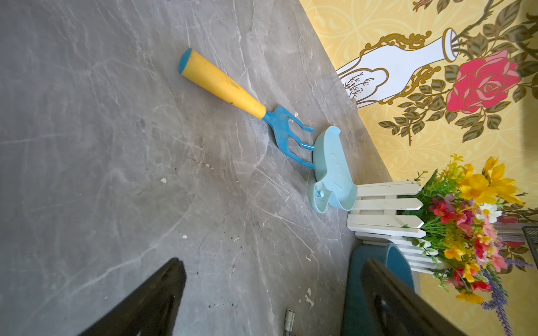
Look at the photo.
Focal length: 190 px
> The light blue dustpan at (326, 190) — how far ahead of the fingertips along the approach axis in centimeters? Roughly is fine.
17 centimeters
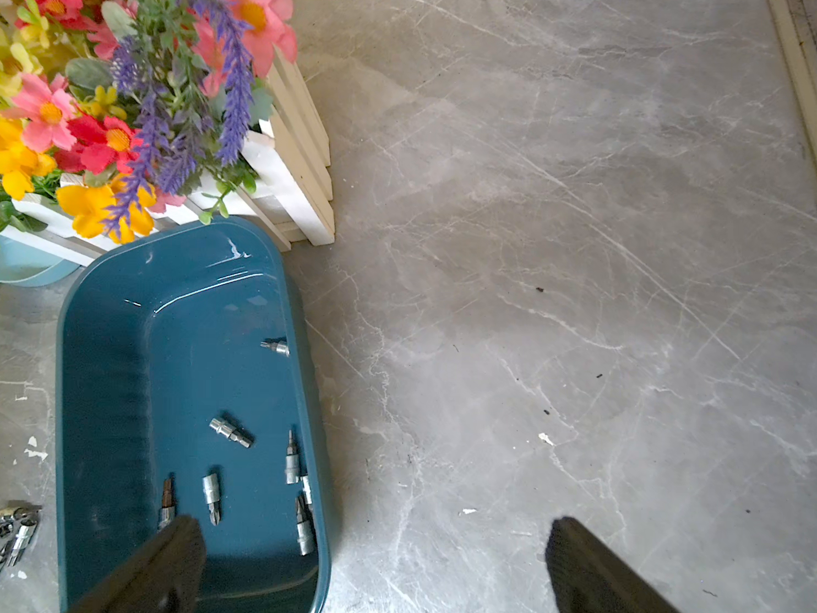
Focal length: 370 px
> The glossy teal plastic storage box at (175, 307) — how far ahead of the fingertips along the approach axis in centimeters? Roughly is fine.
22 centimeters
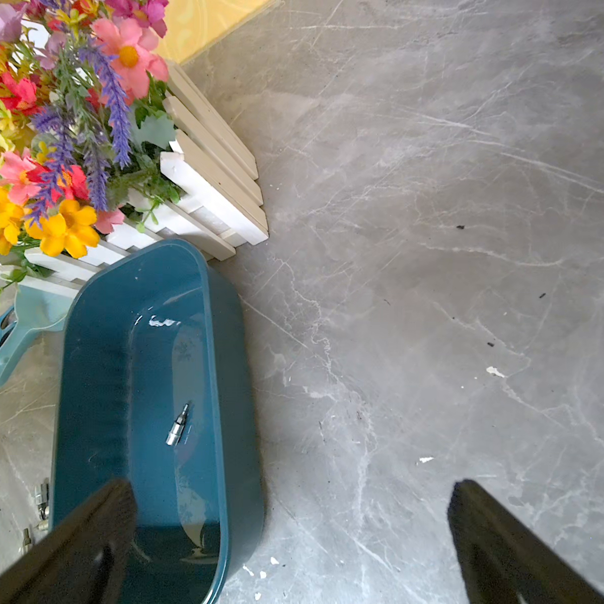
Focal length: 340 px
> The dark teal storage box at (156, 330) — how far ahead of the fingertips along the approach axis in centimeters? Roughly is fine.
23 centimeters
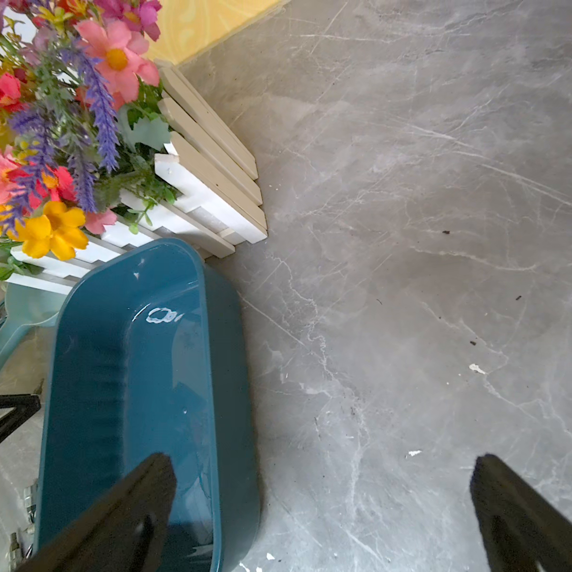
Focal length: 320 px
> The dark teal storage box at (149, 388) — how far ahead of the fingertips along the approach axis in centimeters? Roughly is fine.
17 centimeters
